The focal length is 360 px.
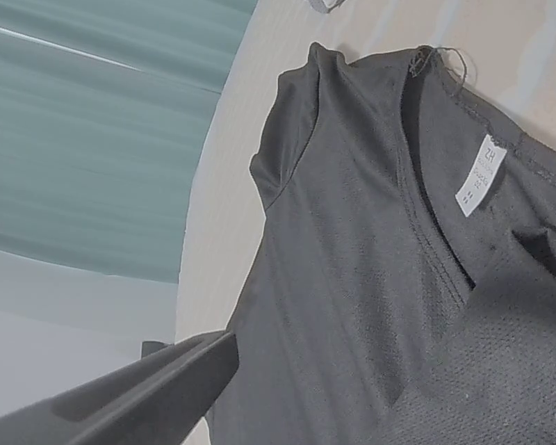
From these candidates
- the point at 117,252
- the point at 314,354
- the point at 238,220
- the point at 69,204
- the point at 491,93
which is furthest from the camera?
the point at 117,252

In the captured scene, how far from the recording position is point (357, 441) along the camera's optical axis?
0.195 metres

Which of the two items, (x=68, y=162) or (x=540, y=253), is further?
(x=68, y=162)

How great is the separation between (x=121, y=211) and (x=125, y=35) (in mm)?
1115

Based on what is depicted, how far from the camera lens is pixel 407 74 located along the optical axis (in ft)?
0.585

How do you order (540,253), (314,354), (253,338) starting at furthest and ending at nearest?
(253,338) > (314,354) > (540,253)

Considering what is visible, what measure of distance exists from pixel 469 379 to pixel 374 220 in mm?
108

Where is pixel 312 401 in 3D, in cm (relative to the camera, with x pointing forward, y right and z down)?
(25.2, 1.9, 12.8)

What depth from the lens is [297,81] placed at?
0.379 metres

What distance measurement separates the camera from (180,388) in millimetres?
84

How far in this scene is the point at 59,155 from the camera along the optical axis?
6.433ft

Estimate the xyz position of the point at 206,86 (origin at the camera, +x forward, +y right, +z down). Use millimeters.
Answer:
(1742, -378, -649)

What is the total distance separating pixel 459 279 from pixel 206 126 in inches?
74.46

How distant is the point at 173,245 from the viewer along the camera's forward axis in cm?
261.9

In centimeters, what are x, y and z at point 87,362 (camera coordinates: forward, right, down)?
(234.4, -127.7, 92.8)

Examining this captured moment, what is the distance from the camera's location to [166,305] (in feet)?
9.236

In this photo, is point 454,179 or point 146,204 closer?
point 454,179

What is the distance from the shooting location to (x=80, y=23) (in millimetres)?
1468

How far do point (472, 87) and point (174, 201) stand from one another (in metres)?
2.280

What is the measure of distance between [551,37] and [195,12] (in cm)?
168.1

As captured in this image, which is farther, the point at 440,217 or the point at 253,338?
the point at 253,338

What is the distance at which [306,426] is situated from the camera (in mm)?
259

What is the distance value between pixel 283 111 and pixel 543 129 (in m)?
0.320
